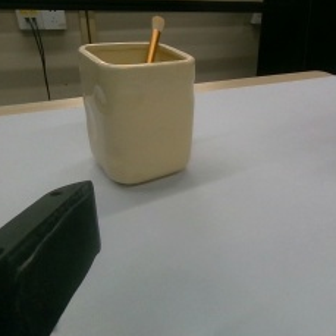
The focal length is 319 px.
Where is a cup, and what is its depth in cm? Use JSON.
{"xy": [138, 113], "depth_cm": 25.4}
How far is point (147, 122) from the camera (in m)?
0.263
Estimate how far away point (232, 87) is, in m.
0.616
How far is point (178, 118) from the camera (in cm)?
28.0
